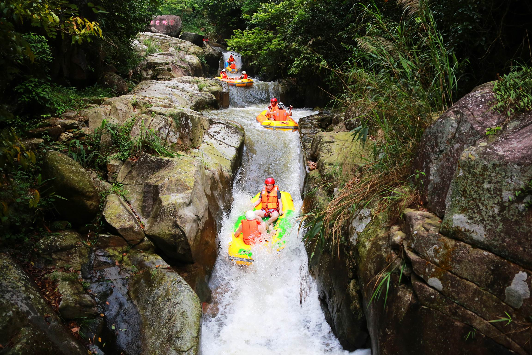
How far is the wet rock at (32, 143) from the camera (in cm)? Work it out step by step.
Edges: (21, 143), (44, 140)
Actual size ≈ 34.4 cm
Size in pixels = √((44 − 21)² + (143 − 140)²) = 23 px
Focal length ≈ 310 px
Depth = focal length × actual size ÷ size in pixels = 310 × 34.4 ÷ 23 = 463.7 cm
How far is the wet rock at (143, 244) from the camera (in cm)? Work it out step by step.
Edges: (131, 247), (154, 250)
Actual size ≈ 32.8 cm
Size in pixels = √((154 − 131)² + (250 − 247)²) = 23 px
Depth = focal length × actual size ÷ size in pixels = 310 × 32.8 ÷ 23 = 442.1 cm
